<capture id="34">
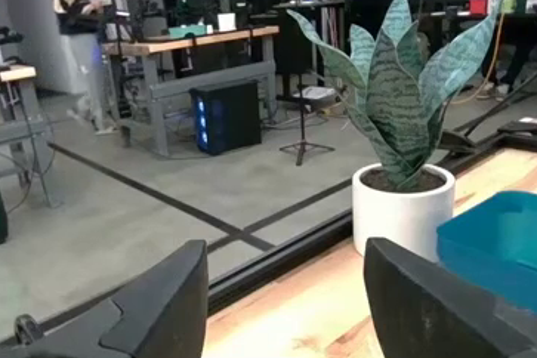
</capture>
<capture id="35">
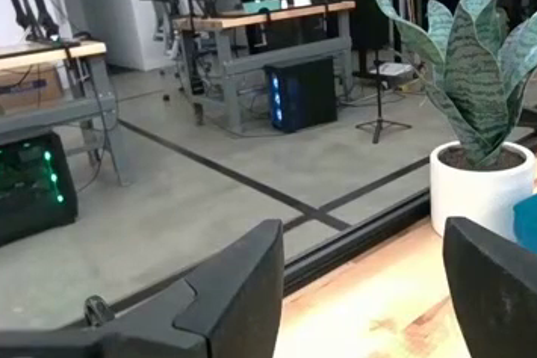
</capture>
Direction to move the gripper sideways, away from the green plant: left.
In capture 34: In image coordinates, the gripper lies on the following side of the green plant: left.
